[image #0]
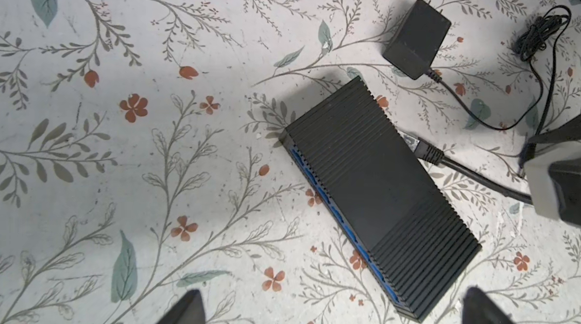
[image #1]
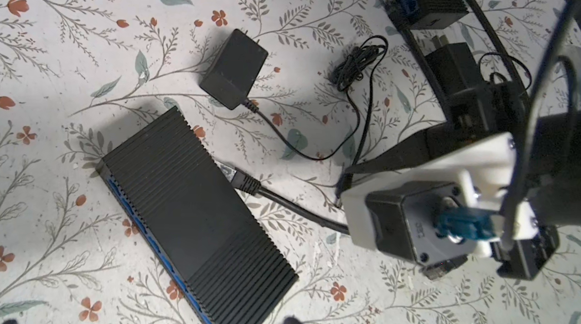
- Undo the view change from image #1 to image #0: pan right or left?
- right
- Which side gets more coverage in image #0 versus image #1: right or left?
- left
